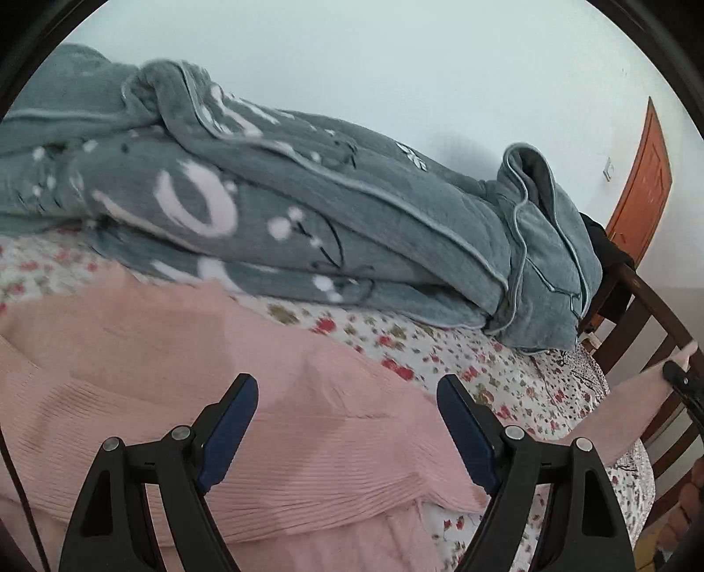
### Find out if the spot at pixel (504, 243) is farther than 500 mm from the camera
No.

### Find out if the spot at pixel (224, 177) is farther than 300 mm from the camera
No.

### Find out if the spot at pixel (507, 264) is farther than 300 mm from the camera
Yes.

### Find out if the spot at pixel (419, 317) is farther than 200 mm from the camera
Yes.

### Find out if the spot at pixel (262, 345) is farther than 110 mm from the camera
Yes.

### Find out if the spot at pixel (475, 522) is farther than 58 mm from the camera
Yes.

